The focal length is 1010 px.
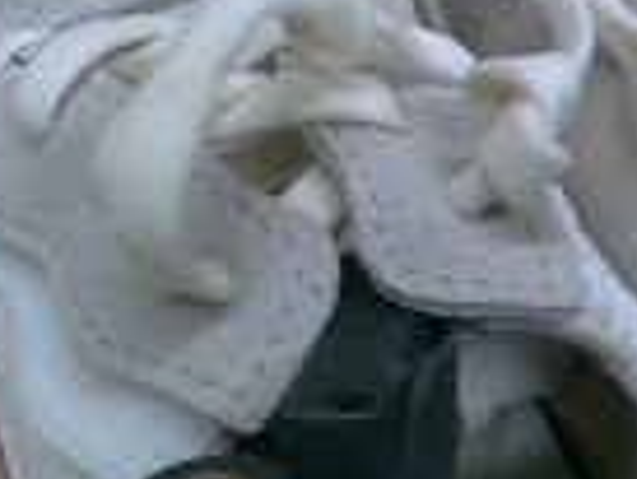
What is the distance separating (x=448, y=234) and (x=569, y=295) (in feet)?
0.04

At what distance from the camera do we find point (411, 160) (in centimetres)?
8.7

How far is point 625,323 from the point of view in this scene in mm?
81

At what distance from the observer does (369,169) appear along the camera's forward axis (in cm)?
8.6

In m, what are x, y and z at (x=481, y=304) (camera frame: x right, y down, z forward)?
(0.013, 0.005, 0.080)

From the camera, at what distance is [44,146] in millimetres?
95

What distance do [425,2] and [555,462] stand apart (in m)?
0.08

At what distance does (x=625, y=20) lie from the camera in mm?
105

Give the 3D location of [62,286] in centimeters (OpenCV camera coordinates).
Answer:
(-2.0, 0.4, 9.0)

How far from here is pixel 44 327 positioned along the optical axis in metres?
0.09

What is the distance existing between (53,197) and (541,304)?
0.04m

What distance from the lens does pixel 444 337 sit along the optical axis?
83mm

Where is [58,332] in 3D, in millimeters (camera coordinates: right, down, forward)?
(-21, 8, 90)

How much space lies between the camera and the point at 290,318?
8.2cm

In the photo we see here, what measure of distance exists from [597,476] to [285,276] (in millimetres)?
36

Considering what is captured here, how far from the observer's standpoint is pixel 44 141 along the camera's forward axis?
9.5 cm
